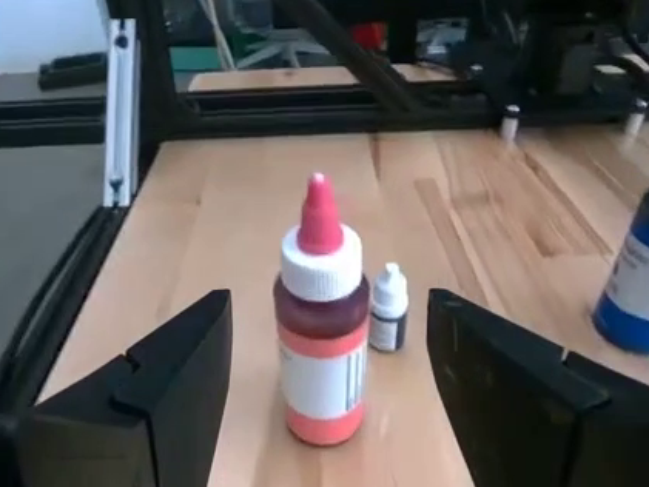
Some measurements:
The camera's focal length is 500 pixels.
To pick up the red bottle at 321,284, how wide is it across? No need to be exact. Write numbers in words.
three centimetres
